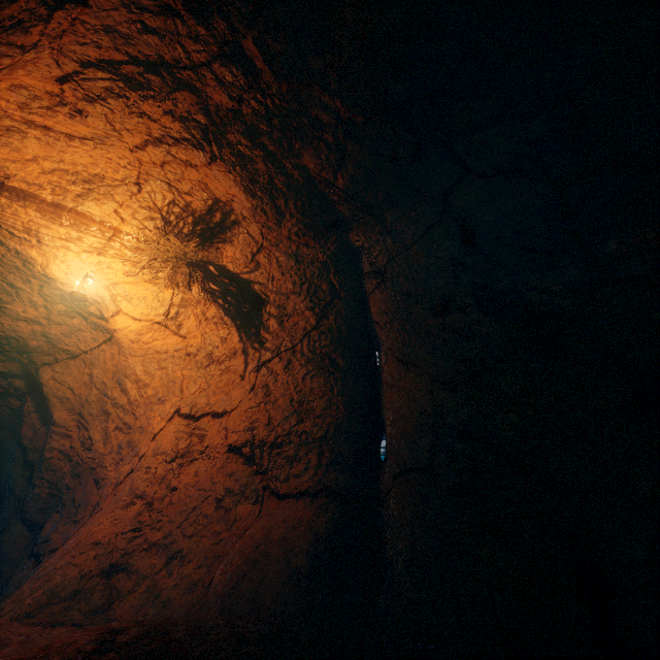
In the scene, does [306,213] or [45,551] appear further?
[45,551]

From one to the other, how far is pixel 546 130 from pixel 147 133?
4.72 metres

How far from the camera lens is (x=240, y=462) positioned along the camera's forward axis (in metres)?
4.24

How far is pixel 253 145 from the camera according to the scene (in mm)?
3822

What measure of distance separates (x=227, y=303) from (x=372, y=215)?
2.86 m

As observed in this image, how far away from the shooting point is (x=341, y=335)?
4781 millimetres

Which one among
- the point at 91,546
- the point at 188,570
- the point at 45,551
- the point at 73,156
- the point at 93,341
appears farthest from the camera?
the point at 93,341

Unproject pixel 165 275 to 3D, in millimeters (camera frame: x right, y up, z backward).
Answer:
(-2741, 902, -5500)

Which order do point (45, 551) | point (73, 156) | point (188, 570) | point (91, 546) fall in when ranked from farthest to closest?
point (45, 551) > point (73, 156) > point (91, 546) > point (188, 570)

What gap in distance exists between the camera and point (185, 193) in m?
4.77

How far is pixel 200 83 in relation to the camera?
3424 millimetres

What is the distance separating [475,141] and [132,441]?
7.03m

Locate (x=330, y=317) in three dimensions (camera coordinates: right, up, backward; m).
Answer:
(0.01, 0.19, -4.93)

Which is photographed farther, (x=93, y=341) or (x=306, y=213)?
(x=93, y=341)

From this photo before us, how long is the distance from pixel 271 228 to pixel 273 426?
2.81m

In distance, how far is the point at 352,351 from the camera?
4.77 metres

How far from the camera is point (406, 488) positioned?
3.17 metres

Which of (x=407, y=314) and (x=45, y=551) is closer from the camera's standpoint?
(x=407, y=314)

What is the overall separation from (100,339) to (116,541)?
3953 millimetres

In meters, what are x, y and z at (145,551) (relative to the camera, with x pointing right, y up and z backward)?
(-2.28, -2.74, -4.08)

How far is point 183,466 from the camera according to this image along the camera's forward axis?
4.77m

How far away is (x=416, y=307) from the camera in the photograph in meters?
4.39

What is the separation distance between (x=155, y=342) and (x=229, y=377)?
1782mm
